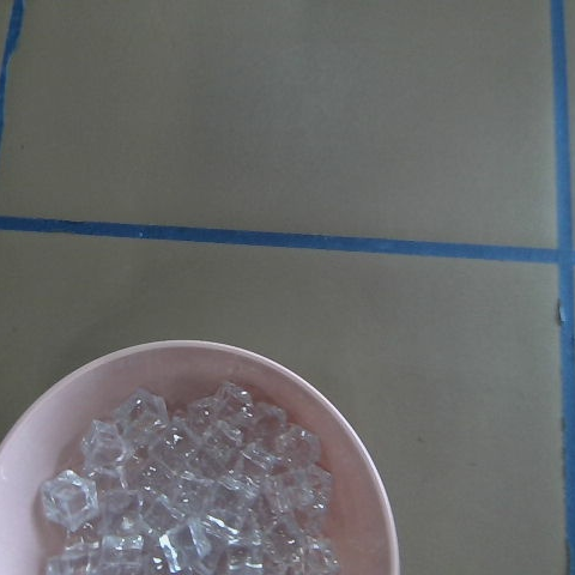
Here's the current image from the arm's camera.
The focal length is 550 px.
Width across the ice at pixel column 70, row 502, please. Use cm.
Roughly 3.1 centimetres.
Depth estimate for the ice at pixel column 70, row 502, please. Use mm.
It's 312 millimetres away.
